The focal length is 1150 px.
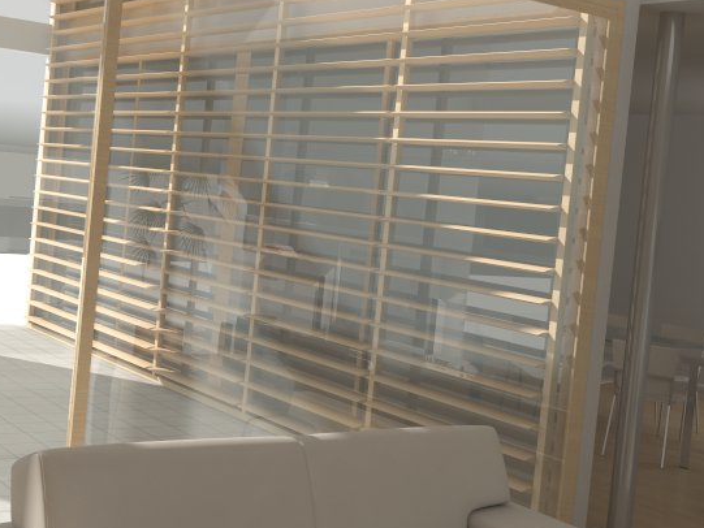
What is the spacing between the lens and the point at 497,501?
4.18m

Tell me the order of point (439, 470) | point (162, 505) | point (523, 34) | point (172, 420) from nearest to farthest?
point (162, 505) → point (439, 470) → point (172, 420) → point (523, 34)

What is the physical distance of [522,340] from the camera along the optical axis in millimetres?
5439

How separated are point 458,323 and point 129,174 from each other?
1.75 metres

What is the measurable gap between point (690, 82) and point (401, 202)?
4.56m

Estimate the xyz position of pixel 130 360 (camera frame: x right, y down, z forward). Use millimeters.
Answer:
(-817, 358, 4251)

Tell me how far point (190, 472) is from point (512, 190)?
7.83ft

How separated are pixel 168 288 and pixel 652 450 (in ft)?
16.9

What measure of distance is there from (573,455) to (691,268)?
238 inches

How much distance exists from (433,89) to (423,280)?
0.83 m

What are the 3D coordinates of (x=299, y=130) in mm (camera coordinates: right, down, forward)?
(-208, -532, 4578)

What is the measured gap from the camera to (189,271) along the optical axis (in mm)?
4352

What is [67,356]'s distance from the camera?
4124 mm

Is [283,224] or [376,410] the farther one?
[376,410]

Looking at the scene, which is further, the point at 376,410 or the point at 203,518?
the point at 376,410

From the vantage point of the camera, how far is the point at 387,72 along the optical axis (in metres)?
4.80

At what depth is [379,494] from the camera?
12.7 feet

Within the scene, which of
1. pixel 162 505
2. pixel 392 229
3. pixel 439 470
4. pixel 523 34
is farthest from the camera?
pixel 523 34

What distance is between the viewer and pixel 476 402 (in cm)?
531

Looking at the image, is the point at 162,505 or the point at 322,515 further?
the point at 322,515

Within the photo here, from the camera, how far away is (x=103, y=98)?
13.3 ft

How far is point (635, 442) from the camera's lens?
5900mm

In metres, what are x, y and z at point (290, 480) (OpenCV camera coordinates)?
(-0.19, 0.69, 3.68)
